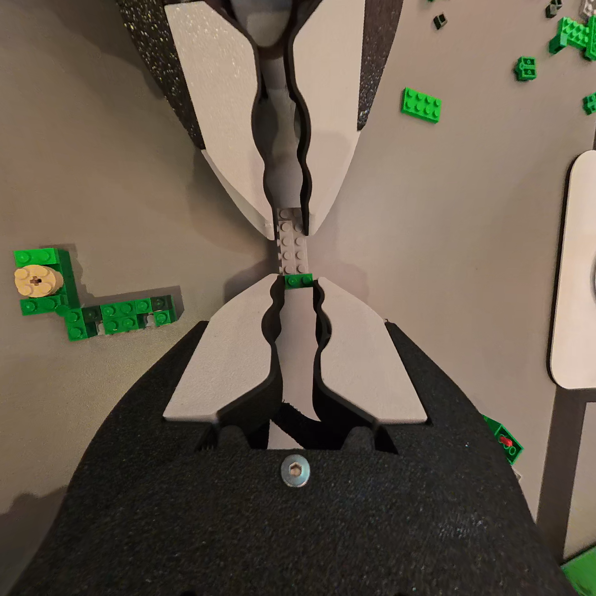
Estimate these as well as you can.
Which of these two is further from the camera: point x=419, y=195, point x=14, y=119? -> point x=419, y=195
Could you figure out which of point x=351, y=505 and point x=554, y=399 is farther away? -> point x=554, y=399
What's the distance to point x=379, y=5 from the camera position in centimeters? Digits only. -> 8.6
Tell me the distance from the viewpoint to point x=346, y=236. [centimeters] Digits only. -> 18.1
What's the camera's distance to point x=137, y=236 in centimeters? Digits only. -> 14.7
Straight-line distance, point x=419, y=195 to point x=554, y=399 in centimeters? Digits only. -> 24.3
